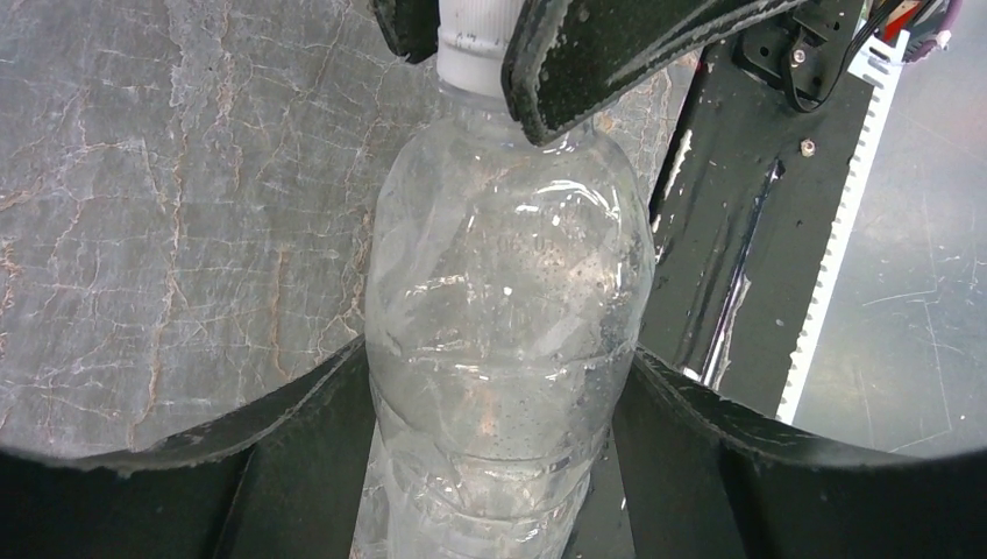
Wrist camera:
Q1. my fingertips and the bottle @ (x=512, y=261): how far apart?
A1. approx. 6.0 centimeters

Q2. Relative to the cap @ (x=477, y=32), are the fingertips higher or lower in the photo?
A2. lower

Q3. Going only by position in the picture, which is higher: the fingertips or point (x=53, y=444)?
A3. the fingertips

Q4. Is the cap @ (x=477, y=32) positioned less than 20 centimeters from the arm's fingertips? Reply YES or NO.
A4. YES

